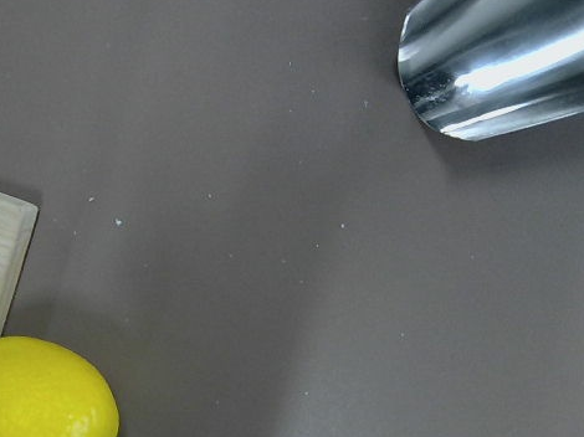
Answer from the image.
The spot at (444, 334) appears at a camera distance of 29 cm.
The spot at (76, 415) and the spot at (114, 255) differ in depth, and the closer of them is the spot at (76, 415).
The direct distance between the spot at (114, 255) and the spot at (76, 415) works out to 8 cm.
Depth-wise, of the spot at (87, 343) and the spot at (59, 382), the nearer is the spot at (59, 382).
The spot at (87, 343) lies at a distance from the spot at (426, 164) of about 20 cm.
